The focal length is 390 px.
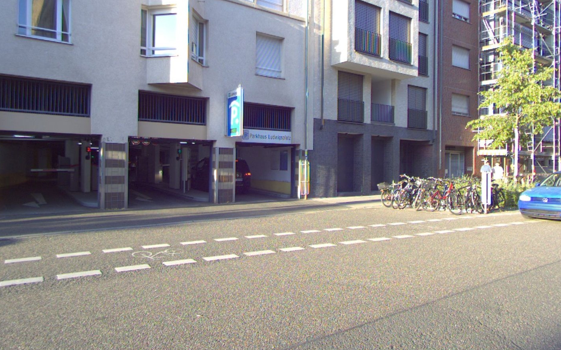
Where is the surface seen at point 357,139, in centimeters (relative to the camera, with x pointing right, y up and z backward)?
(371, 169, -1906)

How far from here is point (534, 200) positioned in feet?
35.7

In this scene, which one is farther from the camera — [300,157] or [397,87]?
[397,87]

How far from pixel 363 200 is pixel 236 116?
624 centimetres

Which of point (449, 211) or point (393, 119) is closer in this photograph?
point (449, 211)

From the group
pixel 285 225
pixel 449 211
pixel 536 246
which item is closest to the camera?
pixel 536 246

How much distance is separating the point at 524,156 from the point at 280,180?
19834 mm

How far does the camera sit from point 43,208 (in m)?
11.4

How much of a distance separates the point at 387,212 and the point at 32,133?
11409mm

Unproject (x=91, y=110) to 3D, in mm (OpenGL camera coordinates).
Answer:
(-5810, 1917, -11645)

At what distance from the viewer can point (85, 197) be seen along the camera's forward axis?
13496mm

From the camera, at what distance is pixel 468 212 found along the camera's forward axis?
12267 mm

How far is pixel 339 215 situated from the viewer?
1151cm

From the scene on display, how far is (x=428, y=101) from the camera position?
22.1 metres

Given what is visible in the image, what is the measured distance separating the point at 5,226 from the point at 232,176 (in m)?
9.50

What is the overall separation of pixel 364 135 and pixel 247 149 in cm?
600

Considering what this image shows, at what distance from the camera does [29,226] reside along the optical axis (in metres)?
8.81

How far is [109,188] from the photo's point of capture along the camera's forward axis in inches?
474

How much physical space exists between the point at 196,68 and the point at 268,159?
21.5 feet

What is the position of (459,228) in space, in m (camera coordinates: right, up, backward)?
(4.12, -1.18, -9.27)

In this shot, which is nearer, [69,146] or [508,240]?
[508,240]

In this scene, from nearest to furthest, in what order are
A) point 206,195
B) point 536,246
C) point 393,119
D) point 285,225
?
point 536,246, point 285,225, point 206,195, point 393,119

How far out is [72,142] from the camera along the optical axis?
59.7ft
